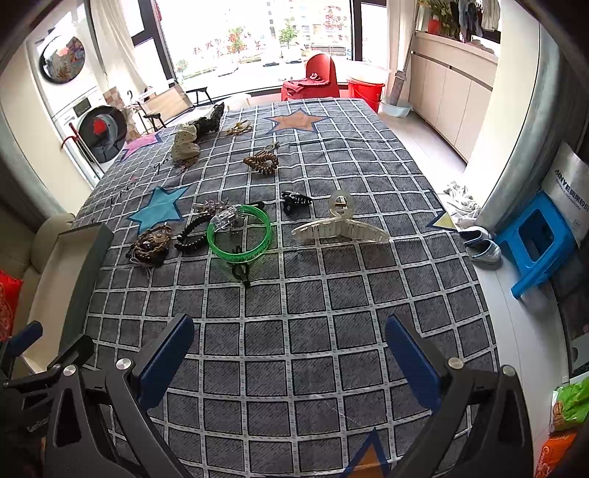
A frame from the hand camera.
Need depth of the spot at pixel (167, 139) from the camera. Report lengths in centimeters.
I'd say 50.8 centimeters.

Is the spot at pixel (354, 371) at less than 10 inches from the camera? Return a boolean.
True

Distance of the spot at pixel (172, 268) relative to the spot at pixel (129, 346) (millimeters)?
About 116 millimeters.

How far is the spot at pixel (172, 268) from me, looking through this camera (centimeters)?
26.0 centimeters from the camera.

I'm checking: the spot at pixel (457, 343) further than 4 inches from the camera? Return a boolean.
True

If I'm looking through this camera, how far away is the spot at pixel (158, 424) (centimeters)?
15.3 centimeters or so.

